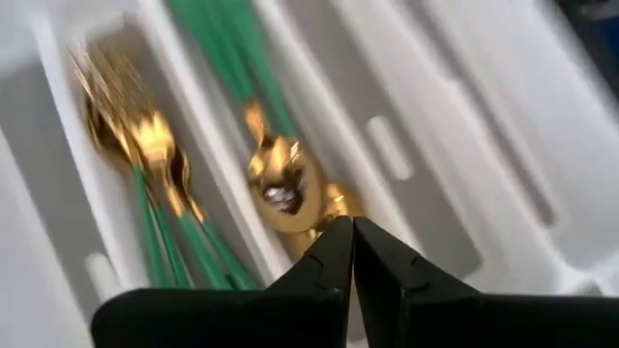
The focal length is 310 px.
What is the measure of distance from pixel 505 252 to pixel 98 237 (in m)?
0.217

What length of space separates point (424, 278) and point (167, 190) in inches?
5.46

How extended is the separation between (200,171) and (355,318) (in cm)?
11.5

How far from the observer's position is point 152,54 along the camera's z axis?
0.595 feet

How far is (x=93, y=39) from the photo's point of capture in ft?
0.602

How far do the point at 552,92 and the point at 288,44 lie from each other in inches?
5.72

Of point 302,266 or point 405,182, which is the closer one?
point 302,266

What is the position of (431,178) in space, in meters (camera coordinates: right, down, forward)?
(0.070, 0.001, 0.182)

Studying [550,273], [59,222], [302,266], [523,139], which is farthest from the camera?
[523,139]

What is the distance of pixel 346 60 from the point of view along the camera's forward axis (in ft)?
0.626

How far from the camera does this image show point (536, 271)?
148 mm

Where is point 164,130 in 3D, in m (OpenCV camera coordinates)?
(-0.078, -0.025, 0.166)

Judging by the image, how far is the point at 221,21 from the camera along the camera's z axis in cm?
17.3

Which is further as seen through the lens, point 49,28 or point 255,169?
point 49,28

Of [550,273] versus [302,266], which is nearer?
[302,266]

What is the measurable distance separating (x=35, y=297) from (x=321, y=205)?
0.150 m

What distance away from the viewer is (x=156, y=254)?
0.154 m

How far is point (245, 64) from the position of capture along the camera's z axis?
6.62 inches

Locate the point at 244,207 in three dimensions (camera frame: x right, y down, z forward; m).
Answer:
(-0.030, 0.013, 0.139)

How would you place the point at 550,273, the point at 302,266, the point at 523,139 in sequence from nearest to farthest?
the point at 302,266
the point at 550,273
the point at 523,139

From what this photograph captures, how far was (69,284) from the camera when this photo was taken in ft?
0.528

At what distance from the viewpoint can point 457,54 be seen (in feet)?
0.652

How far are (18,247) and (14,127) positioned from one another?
6.8 cm
